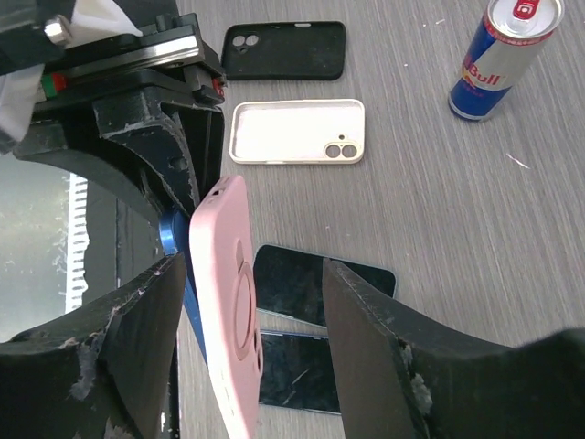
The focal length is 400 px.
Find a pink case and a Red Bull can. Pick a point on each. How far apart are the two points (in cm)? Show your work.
Pink case: pixel (231, 303), depth ≈ 19.8 cm
Red Bull can: pixel (504, 56), depth ≈ 31.4 cm
Gap in the image plane ≈ 27.2 cm
Depth gap = 31.4 - 19.8 = 11.6 cm
Total distance = sqrt(gap in the image plane^2 + depth gap^2) = sqrt(27.2^2 + 11.6^2) = 29.6 cm
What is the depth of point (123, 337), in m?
0.084
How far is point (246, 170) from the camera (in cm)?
46.0
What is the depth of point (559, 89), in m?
0.408
